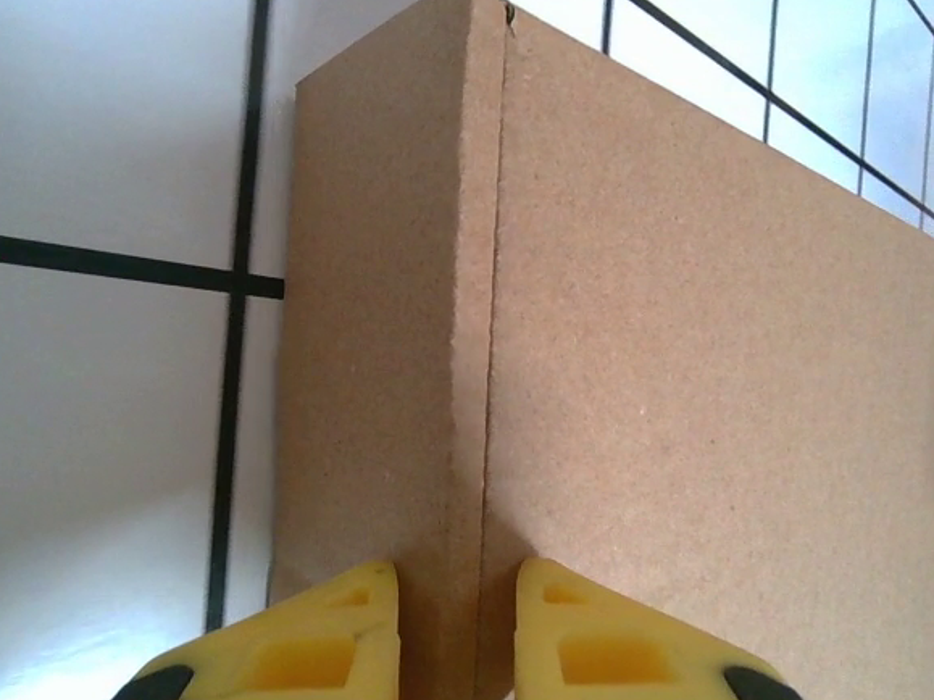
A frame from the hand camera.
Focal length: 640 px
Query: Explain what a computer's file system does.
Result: A file system organizes how data is stored, named and retrieved on a storage device.
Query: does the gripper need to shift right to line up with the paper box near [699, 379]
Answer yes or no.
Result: Yes
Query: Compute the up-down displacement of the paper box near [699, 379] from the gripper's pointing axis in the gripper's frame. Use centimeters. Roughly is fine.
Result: up by 2
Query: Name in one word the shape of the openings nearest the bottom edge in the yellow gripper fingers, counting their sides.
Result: Quadrilateral
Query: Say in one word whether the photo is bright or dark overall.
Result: Bright
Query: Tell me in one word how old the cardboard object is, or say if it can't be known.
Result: Unknown
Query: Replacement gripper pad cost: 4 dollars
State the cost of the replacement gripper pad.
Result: The replacement gripper pad costs 4 dollars.
